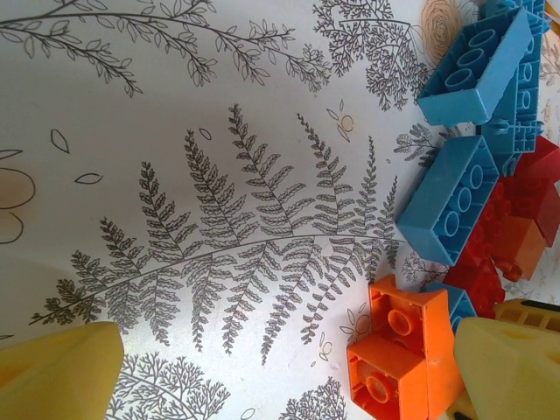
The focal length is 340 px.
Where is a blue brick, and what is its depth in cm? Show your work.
Pixel: (438, 206)
Opposite edges: (419, 255), (479, 136)
Apparent size = sqrt((479 - 419)^2 + (255 - 136)^2) = 133 px
Actual size ≈ 6.9 cm
Distance = focal length * actual size / apparent size = 340 * 6.9 / 133 = 17.6 cm
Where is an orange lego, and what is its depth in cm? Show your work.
Pixel: (518, 248)
Opposite edges: (505, 277), (529, 220)
Apparent size = sqrt((529 - 505)^2 + (277 - 220)^2) = 62 px
Actual size ≈ 3.8 cm
Distance = focal length * actual size / apparent size = 340 * 3.8 / 62 = 20.8 cm
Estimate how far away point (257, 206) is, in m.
0.13
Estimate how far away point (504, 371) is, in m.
0.07
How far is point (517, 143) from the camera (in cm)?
20.9
